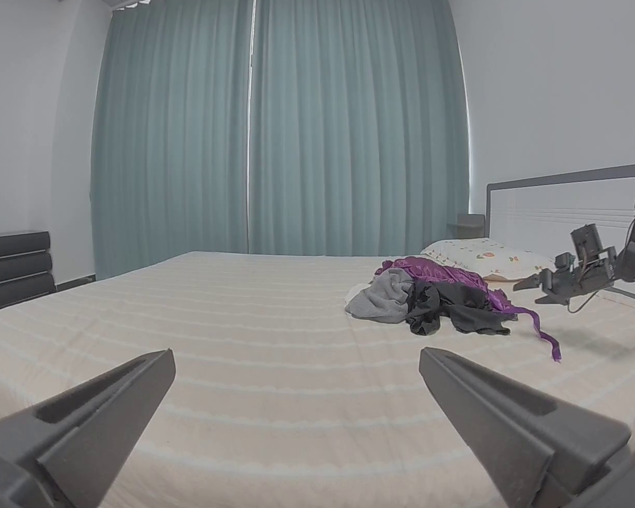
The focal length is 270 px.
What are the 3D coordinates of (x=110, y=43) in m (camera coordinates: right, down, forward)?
(-2.091, -2.097, 1.728)

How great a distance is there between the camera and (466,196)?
6.185 feet

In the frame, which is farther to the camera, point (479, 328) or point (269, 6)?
point (269, 6)

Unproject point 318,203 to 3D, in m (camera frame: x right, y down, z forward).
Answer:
(0.005, -0.369, 1.935)

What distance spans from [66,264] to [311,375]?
8.447ft

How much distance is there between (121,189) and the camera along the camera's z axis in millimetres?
1978

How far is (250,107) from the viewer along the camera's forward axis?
181.8 centimetres

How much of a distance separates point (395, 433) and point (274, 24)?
2.531 m

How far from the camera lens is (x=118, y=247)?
81.65 inches

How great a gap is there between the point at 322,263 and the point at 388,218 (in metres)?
0.760

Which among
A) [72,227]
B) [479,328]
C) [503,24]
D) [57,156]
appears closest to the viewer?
[479,328]

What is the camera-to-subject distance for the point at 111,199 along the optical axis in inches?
78.58

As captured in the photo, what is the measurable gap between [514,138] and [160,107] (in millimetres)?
2615

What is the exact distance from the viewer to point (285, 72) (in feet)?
5.776

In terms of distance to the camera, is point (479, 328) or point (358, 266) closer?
point (479, 328)

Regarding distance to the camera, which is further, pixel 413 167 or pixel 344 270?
pixel 413 167

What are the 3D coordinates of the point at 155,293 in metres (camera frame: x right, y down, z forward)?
(-0.559, 0.147, 0.835)

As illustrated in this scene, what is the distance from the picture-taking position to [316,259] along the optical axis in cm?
158.5

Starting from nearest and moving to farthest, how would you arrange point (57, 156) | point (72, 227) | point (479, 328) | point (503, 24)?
point (479, 328) < point (503, 24) < point (57, 156) < point (72, 227)

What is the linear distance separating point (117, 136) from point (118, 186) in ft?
1.550

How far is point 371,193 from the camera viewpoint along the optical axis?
190.4cm

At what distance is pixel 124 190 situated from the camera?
1.979 m

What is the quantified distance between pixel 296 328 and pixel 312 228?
54.01 inches
